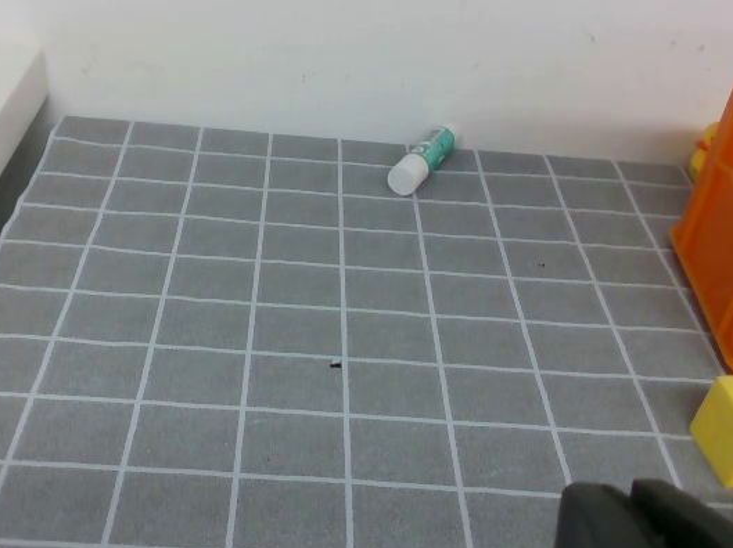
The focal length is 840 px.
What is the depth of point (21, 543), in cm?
30.9
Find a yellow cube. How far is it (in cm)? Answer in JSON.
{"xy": [718, 425], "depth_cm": 36.6}
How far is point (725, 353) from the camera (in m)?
0.426
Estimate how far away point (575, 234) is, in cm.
50.5
